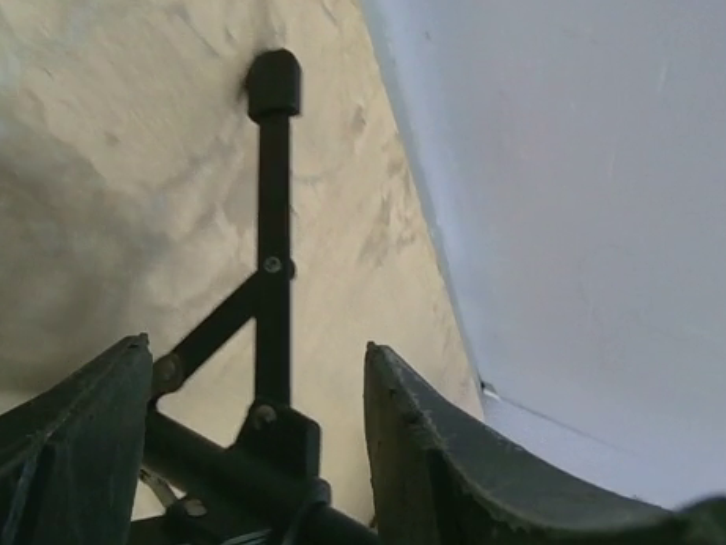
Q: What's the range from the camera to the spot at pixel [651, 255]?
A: roughly 391 mm
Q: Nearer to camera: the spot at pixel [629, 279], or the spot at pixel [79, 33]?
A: the spot at pixel [79, 33]
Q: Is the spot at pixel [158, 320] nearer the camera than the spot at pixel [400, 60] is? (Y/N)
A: Y
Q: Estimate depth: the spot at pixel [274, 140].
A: roughly 187 mm
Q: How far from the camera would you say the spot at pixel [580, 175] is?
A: roughly 350 mm
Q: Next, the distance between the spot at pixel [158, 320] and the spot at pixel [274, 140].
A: roughly 64 mm
